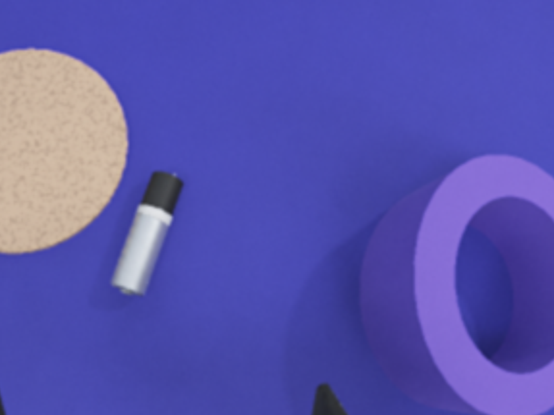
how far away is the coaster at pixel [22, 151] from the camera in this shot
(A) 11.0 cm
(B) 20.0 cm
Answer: (B)
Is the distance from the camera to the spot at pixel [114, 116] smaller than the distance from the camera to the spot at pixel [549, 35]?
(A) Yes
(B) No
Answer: (A)
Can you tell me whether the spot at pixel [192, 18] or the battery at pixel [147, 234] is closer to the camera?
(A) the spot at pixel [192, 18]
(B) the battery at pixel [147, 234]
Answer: (B)
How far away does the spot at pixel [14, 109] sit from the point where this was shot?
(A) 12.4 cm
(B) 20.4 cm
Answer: (B)
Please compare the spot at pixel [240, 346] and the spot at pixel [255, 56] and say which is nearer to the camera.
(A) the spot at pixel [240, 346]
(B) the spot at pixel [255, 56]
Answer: (A)
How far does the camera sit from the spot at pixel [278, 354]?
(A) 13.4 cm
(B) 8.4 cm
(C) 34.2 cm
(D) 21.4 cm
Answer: (D)
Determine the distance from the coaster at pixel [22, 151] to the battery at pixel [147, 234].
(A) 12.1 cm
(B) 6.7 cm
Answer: (B)
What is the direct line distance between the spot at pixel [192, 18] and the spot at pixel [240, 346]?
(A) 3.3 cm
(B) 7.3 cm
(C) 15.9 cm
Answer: (C)
